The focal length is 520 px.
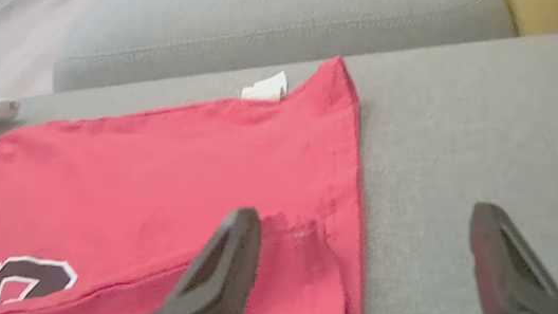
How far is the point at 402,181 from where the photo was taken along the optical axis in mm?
263

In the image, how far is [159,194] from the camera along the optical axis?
300mm

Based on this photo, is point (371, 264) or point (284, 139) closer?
point (371, 264)

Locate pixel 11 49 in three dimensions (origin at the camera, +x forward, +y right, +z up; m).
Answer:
(1.754, -0.821, 0.332)

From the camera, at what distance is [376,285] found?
0.216 metres

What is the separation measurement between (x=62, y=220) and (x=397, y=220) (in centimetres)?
18.2

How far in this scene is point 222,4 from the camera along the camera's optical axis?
632 mm

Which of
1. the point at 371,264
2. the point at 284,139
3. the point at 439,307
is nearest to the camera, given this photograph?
the point at 439,307

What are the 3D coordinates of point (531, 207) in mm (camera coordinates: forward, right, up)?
(229, 117, -24)

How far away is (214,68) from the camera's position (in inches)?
24.17

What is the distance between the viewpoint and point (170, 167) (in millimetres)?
318

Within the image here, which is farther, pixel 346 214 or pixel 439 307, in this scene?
pixel 346 214

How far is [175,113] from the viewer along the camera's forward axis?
361 mm

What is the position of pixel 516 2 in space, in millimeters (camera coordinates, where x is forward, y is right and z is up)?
(578, 274, 180)

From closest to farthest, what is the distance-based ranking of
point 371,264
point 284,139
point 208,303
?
point 208,303, point 371,264, point 284,139

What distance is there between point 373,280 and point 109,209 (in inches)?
6.09

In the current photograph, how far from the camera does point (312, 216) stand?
25.1 cm

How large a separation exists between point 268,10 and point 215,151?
1.083 feet

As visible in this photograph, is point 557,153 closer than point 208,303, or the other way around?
point 208,303

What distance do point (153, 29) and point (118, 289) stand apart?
1.526 ft

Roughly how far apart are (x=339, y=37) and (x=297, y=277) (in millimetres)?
412

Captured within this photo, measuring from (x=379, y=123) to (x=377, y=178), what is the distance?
55mm

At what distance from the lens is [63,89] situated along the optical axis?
66.9 centimetres
